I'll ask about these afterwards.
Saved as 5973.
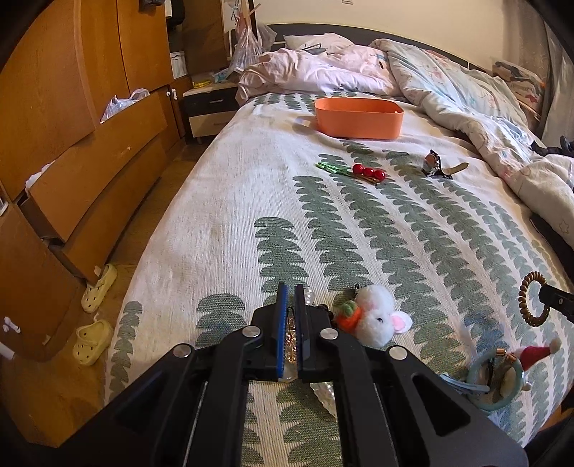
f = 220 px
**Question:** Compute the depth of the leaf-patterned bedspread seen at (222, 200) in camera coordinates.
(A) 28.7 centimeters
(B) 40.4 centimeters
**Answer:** (A) 28.7 centimeters

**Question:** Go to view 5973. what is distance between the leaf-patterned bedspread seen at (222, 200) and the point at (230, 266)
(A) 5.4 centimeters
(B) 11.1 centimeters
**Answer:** (B) 11.1 centimeters

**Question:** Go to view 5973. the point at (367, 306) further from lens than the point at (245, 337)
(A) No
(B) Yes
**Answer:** (B) Yes

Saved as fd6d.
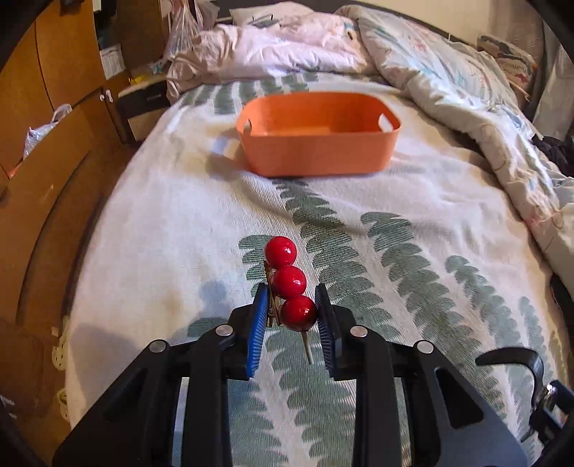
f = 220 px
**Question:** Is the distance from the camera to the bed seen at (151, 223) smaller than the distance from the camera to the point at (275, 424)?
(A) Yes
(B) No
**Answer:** (B) No

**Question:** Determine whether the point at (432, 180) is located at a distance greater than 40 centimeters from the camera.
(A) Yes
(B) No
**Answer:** (B) No

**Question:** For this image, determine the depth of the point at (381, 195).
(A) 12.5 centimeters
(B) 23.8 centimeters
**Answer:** (B) 23.8 centimeters

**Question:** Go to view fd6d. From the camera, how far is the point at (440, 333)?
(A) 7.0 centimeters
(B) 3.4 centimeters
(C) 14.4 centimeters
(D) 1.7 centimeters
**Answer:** (C) 14.4 centimeters

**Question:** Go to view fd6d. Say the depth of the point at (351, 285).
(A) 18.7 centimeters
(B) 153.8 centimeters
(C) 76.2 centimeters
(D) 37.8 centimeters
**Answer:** (A) 18.7 centimeters

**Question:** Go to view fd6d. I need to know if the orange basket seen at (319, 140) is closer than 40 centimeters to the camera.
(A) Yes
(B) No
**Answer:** (A) Yes

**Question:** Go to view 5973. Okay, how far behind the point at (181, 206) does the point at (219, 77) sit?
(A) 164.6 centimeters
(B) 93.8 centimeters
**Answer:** (B) 93.8 centimeters

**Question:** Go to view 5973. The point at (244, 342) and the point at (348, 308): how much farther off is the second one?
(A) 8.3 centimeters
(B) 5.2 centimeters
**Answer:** (A) 8.3 centimeters

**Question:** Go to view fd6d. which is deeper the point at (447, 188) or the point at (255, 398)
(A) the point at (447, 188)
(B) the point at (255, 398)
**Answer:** (A) the point at (447, 188)

